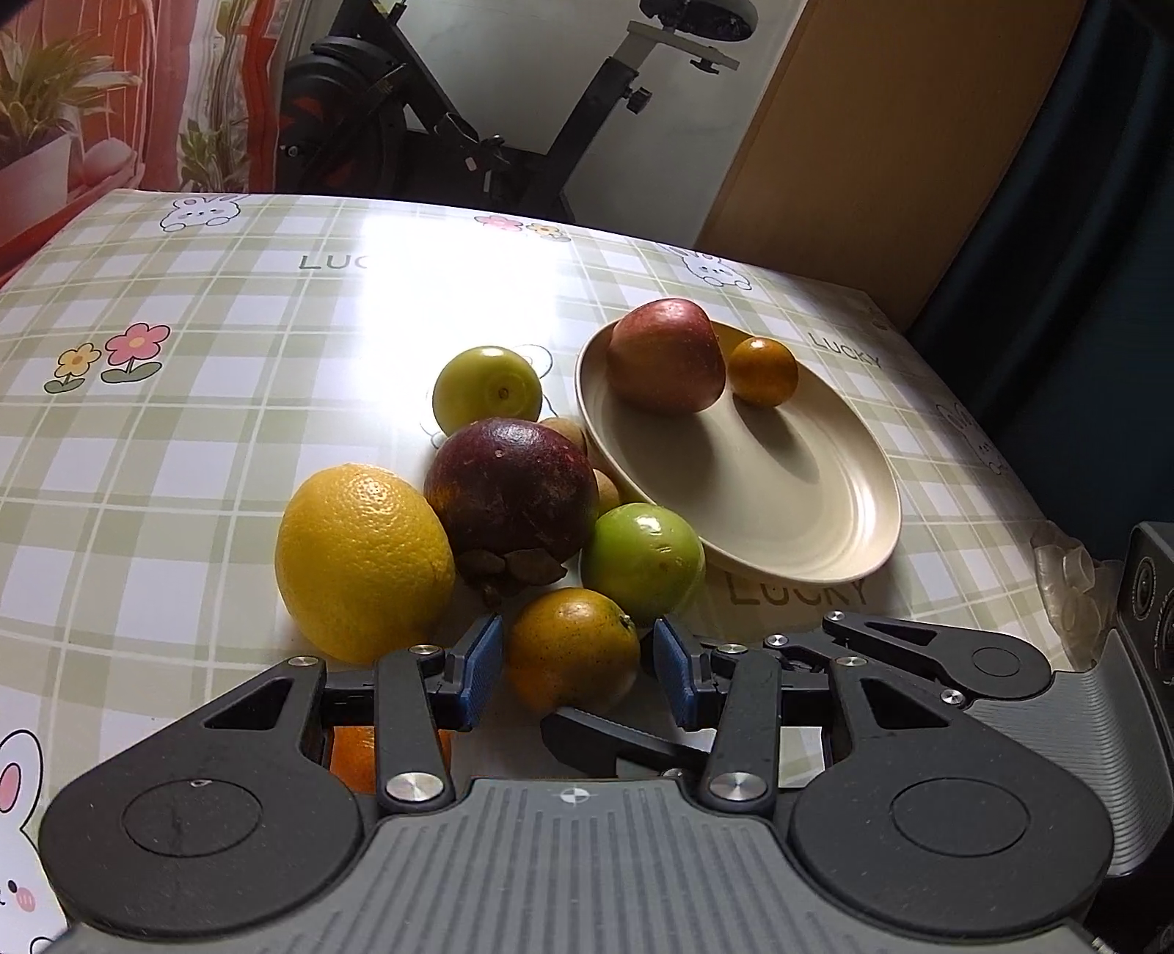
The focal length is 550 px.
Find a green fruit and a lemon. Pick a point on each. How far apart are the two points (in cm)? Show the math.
Green fruit: pixel (483, 382), depth ≈ 21.6 cm
Lemon: pixel (365, 558), depth ≈ 14.1 cm
Gap across the image ≈ 6.6 cm
Depth gap = 21.6 − 14.1 = 7.5 cm
Distance = √(gap across the image² + depth gap²) = √(6.6² + 7.5²) = 10.0 cm
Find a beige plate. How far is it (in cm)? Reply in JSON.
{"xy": [789, 492], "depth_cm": 28.7}
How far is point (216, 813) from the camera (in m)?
0.047
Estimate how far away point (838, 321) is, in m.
0.506
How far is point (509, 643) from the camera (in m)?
0.164
